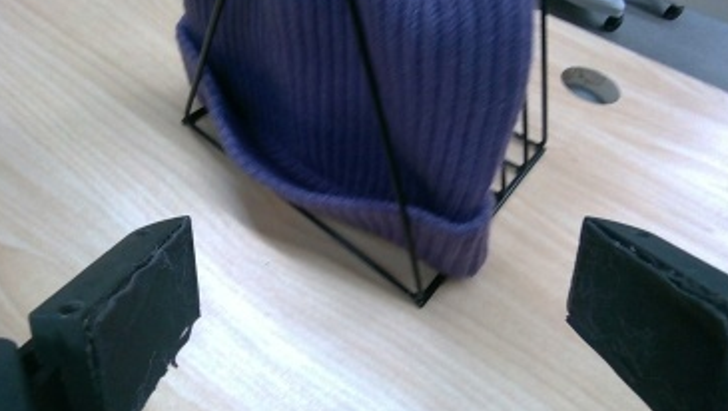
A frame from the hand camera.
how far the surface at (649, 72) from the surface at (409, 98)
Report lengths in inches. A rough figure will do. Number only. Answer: 13
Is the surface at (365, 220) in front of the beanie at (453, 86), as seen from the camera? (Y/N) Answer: N
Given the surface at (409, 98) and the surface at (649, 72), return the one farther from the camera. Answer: surface at (649, 72)
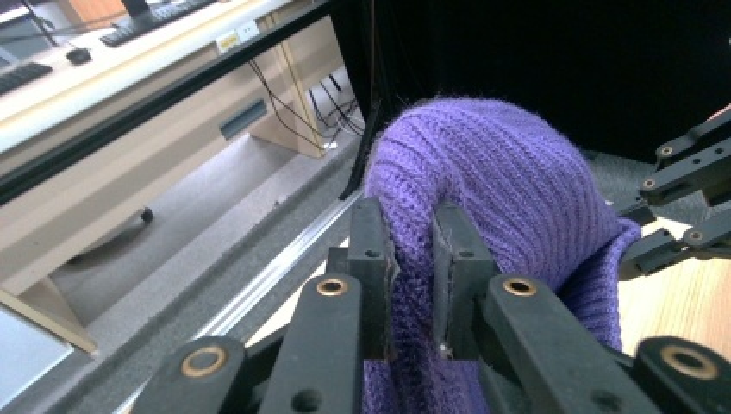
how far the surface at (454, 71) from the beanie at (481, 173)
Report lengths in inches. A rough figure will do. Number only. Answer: 58
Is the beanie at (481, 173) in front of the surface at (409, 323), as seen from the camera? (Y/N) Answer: N
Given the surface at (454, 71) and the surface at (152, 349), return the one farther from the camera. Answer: surface at (454, 71)
